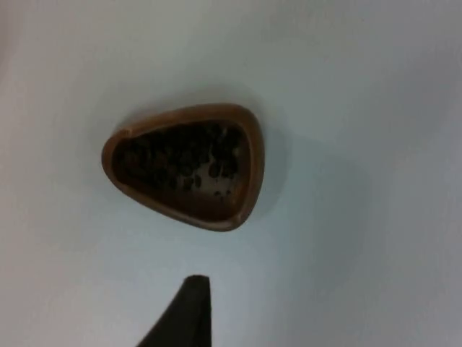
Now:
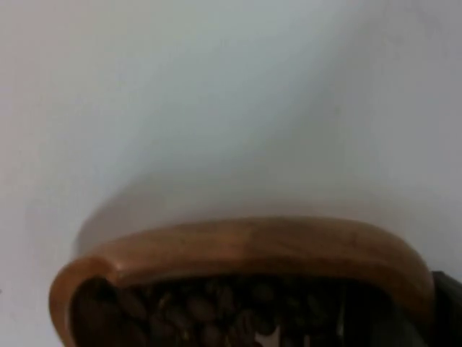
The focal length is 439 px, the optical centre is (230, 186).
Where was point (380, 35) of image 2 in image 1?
[263, 25]
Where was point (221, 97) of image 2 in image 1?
[199, 57]
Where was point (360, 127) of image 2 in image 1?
[261, 66]
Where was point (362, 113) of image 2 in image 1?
[260, 60]
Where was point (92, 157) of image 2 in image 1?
[145, 89]
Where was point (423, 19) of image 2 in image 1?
[280, 17]
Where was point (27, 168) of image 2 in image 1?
[116, 96]
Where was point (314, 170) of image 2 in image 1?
[243, 87]
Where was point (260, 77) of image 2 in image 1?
[215, 47]
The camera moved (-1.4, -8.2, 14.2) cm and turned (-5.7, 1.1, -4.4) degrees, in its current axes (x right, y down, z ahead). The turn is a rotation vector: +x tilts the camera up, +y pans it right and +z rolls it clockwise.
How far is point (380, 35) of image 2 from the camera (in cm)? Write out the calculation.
Same point in image 1: (263, 25)
Lens distortion: small
Without the rotation = (263, 25) rotated by (5.7, -1.1, 4.4) degrees = (270, -23)
Parallax in x = 270 - 380 = -110 px
Pixels from centre = 270 - 230 = 40 px
Depth = (focal length * move right - pixels from centre * move ahead) / parallax = (439 * (-1.4) - 40 * 14.2) / (-110) = (-614.6 - 568) / (-110) = -1182.6 / (-110) = 10.8 cm
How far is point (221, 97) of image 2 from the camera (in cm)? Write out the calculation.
Same point in image 1: (199, 57)
Lens distortion: small
Without the rotation = (199, 57) rotated by (5.7, -1.1, 4.4) degrees = (201, 5)
Parallax in y = 5 - 97 = -92 px
Pixels from centre = 5 - 186 = -181 px
Depth = (focal length * move down - pixels from centre * move ahead) / parallax = (439 * (-8.2) - (-181) * 14.2) / (-92) = (-3599.8 - (-2570.2)) / (-92) = -1029.6 / (-92) = 11.2 cm
